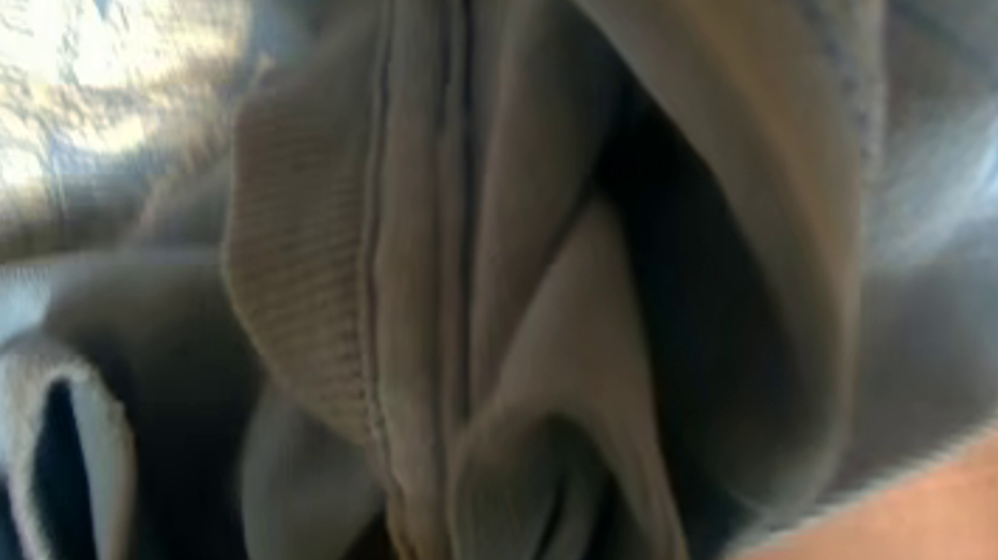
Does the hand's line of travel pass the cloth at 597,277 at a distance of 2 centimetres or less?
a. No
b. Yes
a. No
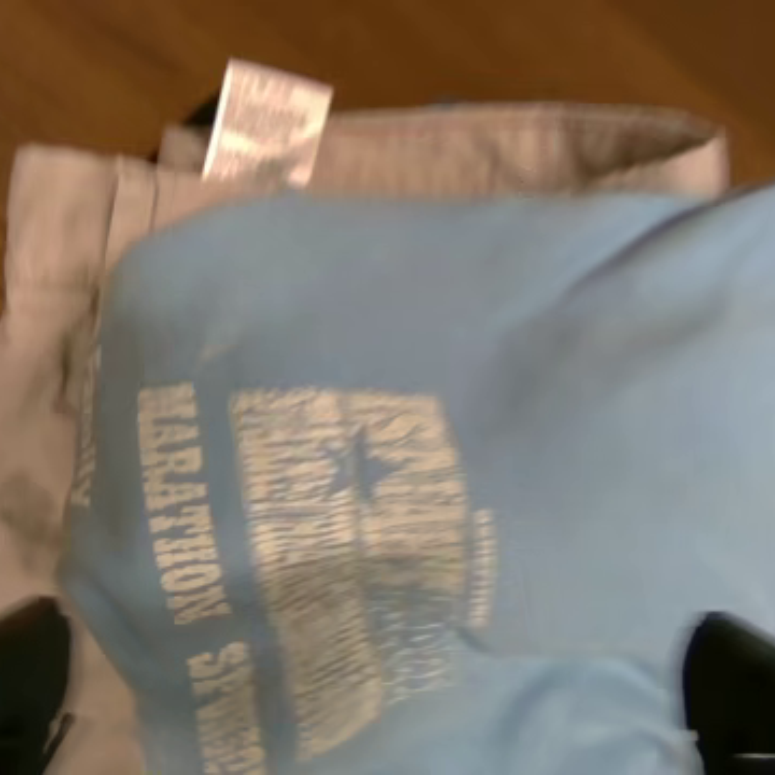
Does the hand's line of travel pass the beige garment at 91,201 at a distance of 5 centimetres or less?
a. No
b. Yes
a. No
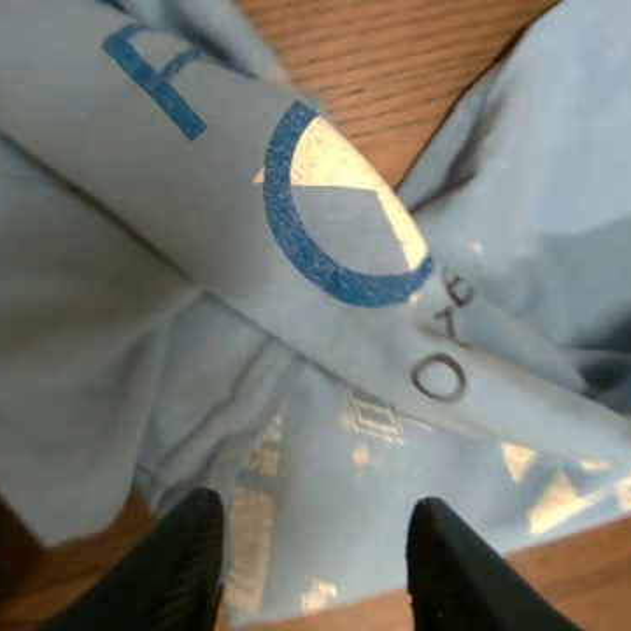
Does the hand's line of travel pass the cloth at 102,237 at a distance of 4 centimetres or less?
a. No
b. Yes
a. No
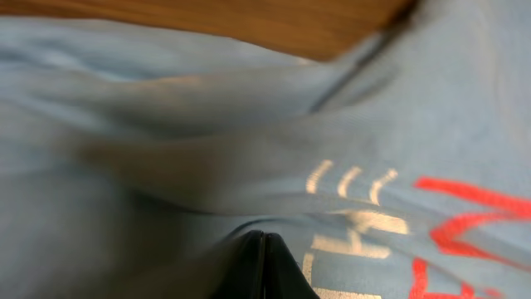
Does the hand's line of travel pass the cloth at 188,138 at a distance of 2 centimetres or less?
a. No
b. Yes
a. No
